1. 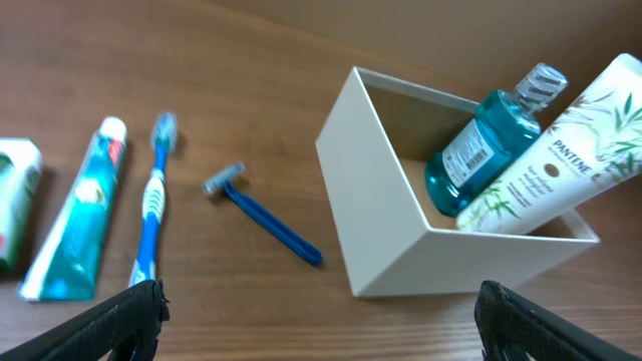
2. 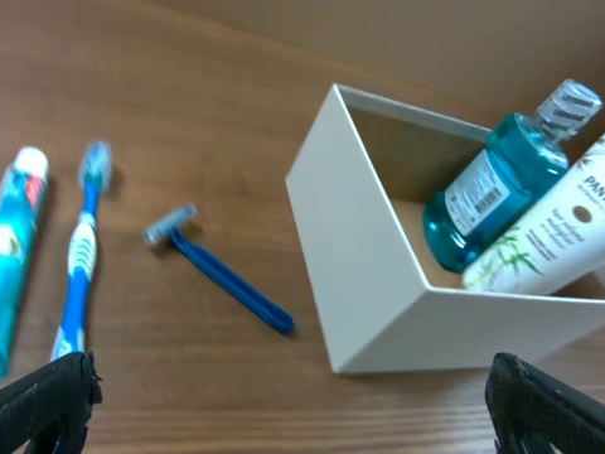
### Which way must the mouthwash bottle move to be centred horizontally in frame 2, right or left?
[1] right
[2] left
[2] left

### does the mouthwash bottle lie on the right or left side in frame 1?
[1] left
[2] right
[2] right

